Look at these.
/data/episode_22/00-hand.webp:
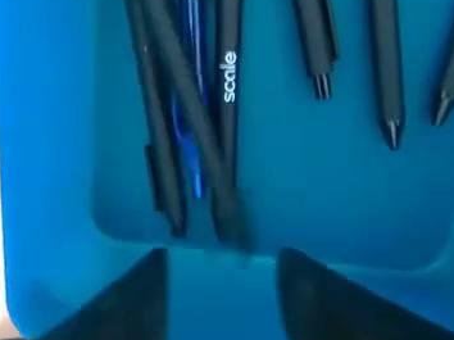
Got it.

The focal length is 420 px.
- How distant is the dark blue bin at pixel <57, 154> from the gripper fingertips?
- ~77mm
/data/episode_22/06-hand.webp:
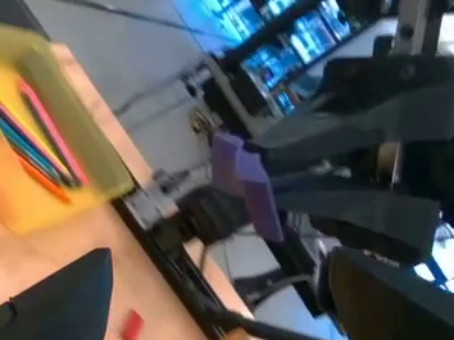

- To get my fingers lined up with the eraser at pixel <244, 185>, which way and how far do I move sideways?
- Right by 10mm
